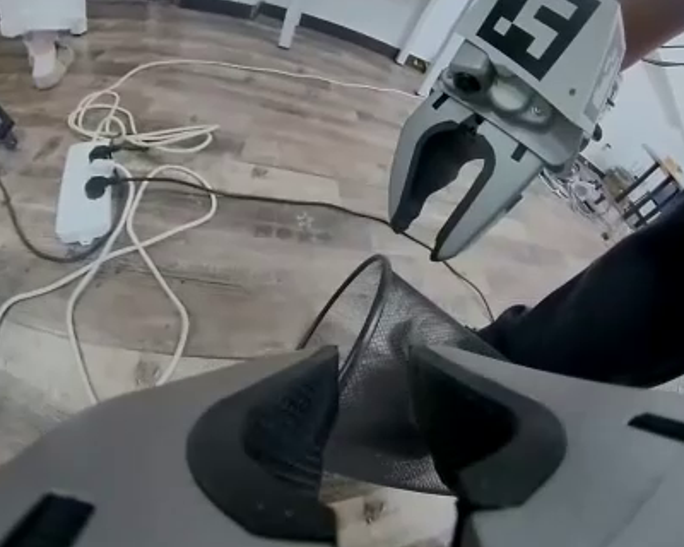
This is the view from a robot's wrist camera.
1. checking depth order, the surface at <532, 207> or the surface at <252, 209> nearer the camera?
the surface at <252, 209>
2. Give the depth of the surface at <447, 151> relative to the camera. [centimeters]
approx. 17.7 centimetres
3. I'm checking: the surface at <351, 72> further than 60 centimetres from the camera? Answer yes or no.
yes
